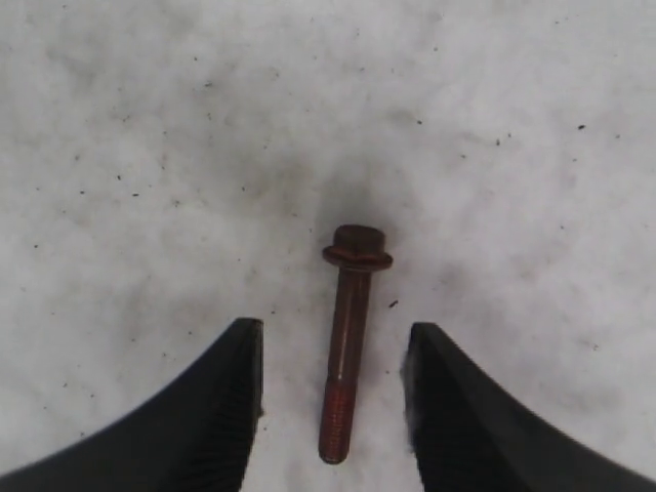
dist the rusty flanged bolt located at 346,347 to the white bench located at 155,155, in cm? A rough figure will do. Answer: 9 cm
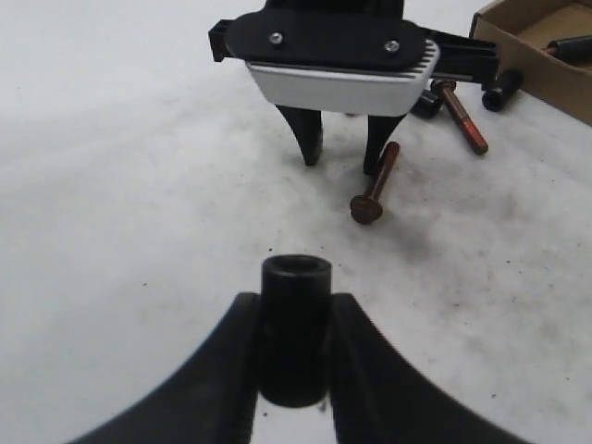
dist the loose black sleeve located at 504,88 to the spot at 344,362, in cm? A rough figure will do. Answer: 31 cm
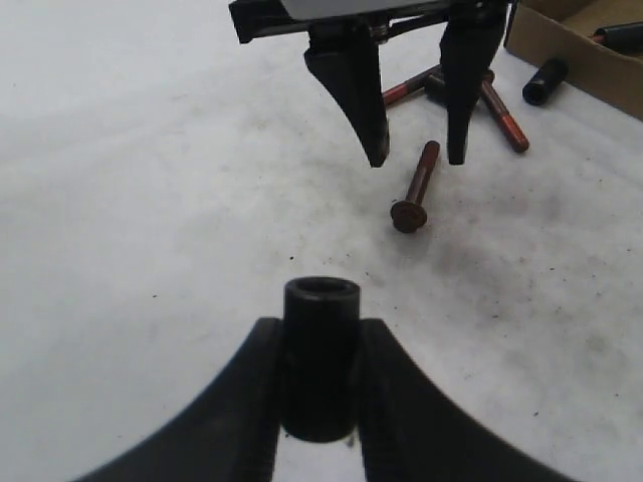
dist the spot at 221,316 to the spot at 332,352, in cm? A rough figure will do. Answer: 16 cm
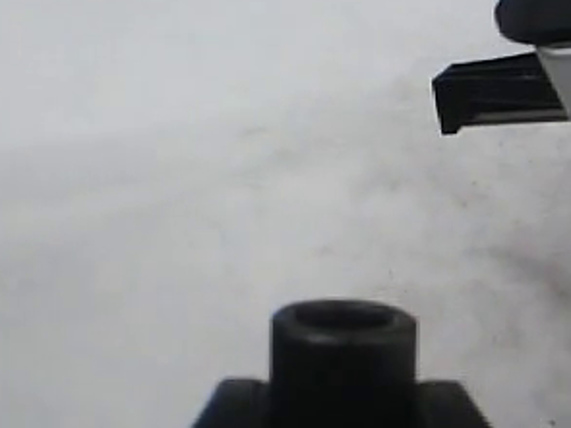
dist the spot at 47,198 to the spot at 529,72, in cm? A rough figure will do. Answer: 21 cm
